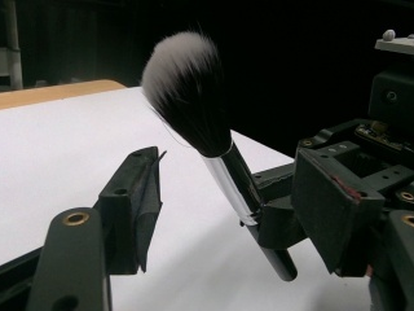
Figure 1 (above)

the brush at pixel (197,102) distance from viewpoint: 7.7 centimeters
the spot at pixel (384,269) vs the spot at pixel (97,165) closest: The spot at pixel (384,269)
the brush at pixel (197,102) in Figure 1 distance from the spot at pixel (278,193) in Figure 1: 8.3 centimeters
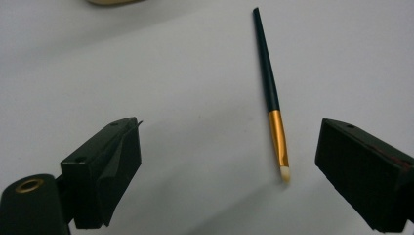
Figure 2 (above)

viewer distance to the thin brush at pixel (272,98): 14.1 centimeters
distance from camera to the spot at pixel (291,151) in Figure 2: 12.9 centimeters
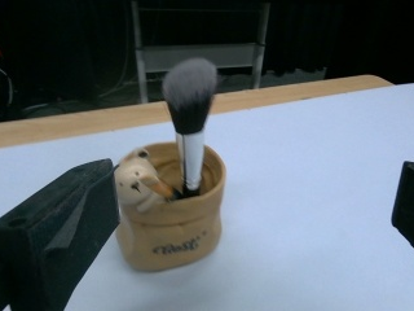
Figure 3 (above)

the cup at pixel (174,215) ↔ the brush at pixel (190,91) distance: 9.0 centimeters
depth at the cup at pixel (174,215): 18.3 centimeters
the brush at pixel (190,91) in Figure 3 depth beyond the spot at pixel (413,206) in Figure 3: 4.6 centimeters
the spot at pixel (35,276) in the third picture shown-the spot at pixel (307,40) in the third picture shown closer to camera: The spot at pixel (35,276) in the third picture shown
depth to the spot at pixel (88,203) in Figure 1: 28.4 centimeters
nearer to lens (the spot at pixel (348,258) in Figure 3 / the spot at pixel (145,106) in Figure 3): The spot at pixel (348,258) in Figure 3
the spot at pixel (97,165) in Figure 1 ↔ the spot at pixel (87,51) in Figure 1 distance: 202.0 centimeters
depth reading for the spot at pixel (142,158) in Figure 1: 9.2 centimeters
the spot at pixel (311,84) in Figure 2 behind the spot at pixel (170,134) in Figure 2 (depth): 2.5 centimeters
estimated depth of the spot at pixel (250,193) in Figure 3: 29.3 centimeters
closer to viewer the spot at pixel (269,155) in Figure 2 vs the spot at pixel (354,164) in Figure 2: The spot at pixel (354,164) in Figure 2
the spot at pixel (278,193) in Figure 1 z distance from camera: 14.2 centimeters
